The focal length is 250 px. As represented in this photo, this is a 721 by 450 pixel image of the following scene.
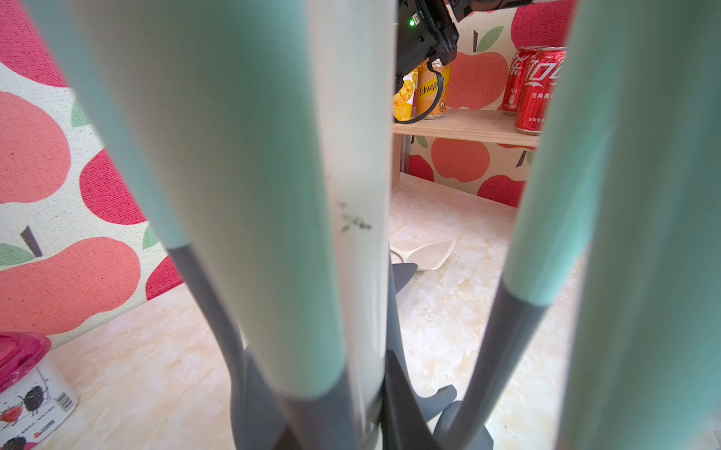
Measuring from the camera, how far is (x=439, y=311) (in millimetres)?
404

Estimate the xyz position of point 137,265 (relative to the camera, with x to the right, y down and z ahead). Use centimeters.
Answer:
(-39.1, 7.5, 44.9)

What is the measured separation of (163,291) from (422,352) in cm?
49.0

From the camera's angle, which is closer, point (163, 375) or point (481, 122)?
point (163, 375)

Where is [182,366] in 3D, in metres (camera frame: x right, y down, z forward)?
(-0.244, 0.192, 0.353)

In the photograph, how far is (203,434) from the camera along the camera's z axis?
0.287 metres

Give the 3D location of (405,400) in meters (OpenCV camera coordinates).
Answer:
(0.013, 0.045, 0.068)

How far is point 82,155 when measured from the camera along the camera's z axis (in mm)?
363

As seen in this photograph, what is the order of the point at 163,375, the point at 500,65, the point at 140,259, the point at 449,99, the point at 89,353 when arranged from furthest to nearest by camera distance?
the point at 449,99 → the point at 500,65 → the point at 140,259 → the point at 89,353 → the point at 163,375

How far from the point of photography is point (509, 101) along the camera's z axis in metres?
0.532

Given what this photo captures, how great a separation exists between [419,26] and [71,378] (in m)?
0.576

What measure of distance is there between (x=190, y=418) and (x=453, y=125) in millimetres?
595

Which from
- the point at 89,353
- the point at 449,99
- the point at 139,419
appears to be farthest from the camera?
the point at 449,99

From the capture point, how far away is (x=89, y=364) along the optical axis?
0.360 m

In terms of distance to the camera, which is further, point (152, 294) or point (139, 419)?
point (152, 294)

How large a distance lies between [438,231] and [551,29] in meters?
0.455

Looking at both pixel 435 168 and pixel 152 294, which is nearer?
pixel 152 294

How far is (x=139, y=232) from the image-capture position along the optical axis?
436 mm

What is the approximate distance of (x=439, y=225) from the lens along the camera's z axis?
0.596 metres

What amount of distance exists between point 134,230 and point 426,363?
51.0 cm

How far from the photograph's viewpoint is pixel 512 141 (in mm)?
424

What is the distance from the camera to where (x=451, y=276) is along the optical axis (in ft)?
1.525

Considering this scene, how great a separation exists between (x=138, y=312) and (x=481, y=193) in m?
0.851
